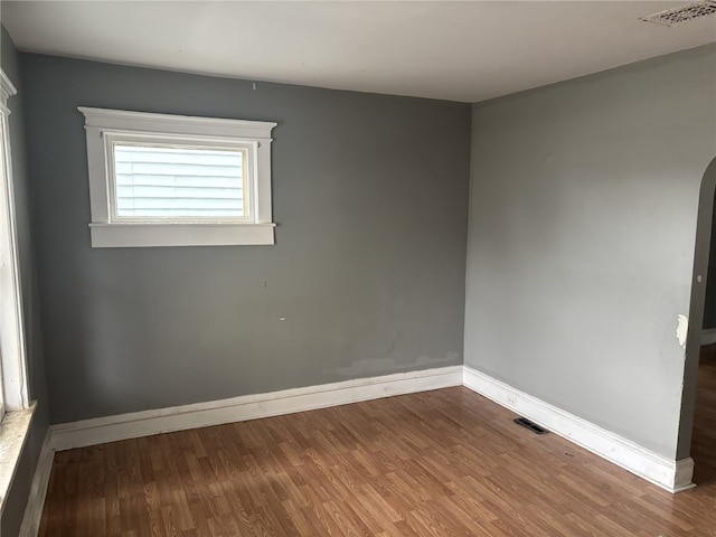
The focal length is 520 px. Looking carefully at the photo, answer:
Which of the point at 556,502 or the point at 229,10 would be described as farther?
the point at 556,502

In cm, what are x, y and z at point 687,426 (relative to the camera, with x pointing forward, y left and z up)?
(281, -180, -86)

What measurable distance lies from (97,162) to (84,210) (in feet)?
0.98

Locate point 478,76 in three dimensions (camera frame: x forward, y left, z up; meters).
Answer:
(3.26, -0.76, 1.21)

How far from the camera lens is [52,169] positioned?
118 inches

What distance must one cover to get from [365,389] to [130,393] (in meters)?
1.68

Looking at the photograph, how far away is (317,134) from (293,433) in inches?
81.4

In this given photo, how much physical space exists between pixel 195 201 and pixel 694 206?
289 centimetres

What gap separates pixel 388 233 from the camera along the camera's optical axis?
3965 millimetres

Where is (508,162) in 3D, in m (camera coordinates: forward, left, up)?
(3.84, -1.12, 0.79)

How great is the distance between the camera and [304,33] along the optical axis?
96.3 inches

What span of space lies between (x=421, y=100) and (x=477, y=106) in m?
0.49

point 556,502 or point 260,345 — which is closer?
point 556,502

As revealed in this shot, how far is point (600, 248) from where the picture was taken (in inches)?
124

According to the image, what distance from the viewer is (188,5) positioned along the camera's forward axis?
7.00 feet

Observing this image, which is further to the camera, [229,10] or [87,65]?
[87,65]

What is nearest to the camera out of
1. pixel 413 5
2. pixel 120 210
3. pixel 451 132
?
pixel 413 5

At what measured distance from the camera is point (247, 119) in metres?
3.43

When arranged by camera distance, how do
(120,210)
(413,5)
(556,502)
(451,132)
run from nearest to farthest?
(413,5) → (556,502) → (120,210) → (451,132)

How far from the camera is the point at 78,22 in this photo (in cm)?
236

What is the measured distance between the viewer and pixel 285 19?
2.27 m

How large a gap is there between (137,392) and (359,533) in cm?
175

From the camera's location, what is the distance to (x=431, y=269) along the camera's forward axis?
13.7 feet
